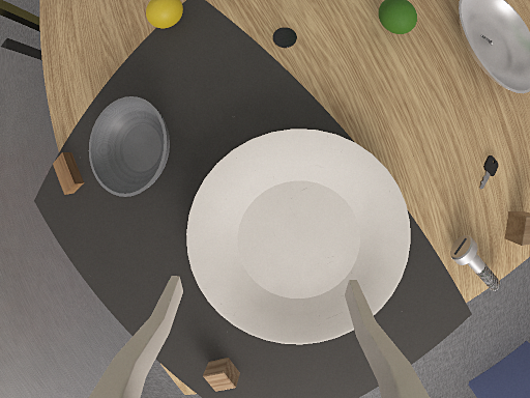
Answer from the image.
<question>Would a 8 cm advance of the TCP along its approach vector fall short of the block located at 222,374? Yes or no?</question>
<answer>no</answer>
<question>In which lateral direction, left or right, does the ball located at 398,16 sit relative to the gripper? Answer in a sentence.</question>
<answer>With the gripper as reference, the ball located at 398,16 sits to the right.</answer>
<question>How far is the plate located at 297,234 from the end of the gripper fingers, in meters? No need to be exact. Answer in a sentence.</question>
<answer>Right now, the plate located at 297,234 is 0.12 m from the gripper tips.</answer>
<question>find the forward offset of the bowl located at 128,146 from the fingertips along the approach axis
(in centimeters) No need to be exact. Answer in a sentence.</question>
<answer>Counting only the direction the gripper points, the bowl located at 128,146 is ahead of the jaw tips by 16 cm.</answer>
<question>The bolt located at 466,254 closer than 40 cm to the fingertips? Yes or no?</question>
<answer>yes</answer>
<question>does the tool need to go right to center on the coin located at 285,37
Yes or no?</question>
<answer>yes</answer>
